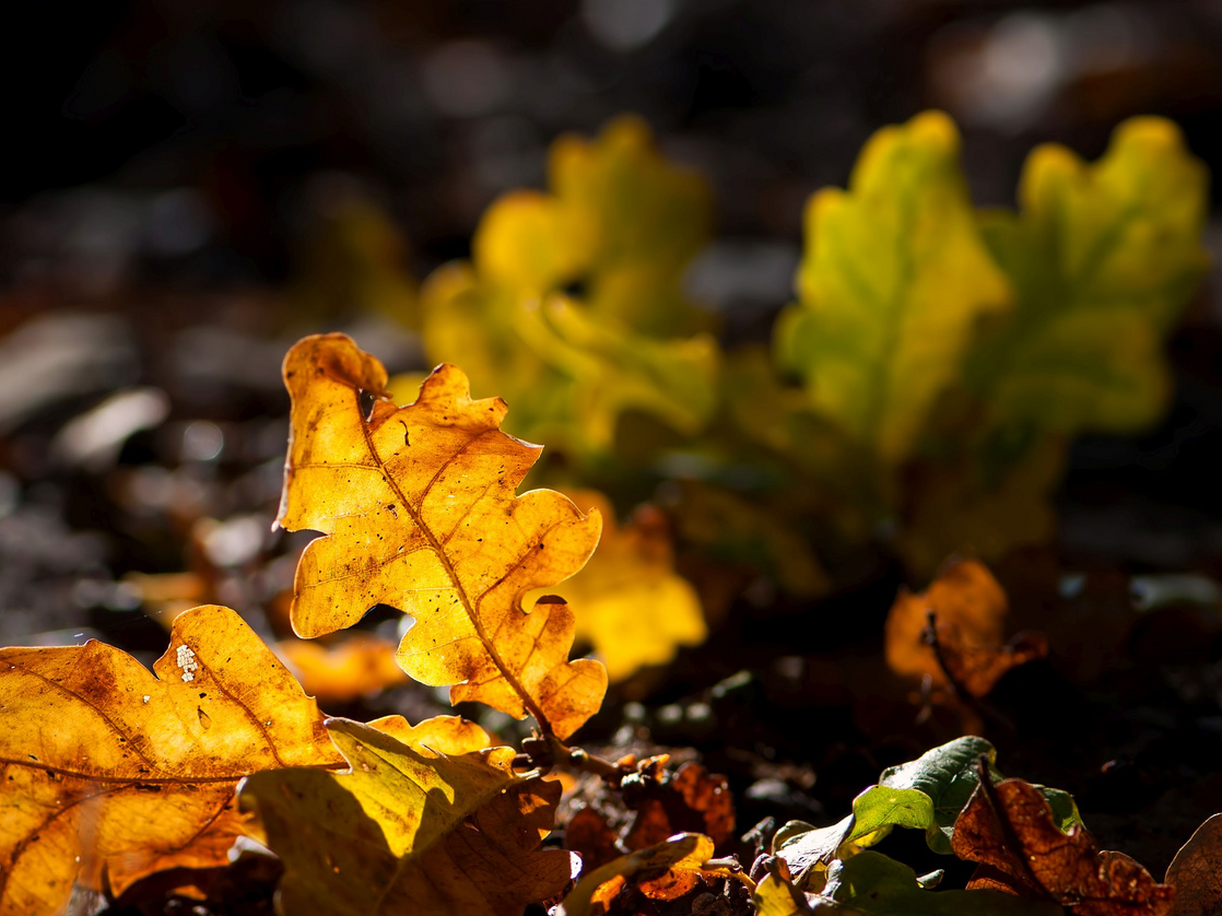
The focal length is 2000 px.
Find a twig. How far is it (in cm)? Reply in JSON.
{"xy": [958, 683], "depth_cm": 35.4}
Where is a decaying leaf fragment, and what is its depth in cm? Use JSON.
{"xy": [75, 770], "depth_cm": 30.1}
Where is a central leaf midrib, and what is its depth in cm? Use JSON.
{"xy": [450, 571], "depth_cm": 31.3}
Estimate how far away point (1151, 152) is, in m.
0.405
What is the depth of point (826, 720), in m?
0.378
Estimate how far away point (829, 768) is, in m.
0.364
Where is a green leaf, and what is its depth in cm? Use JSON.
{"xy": [890, 286], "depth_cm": 39.7}
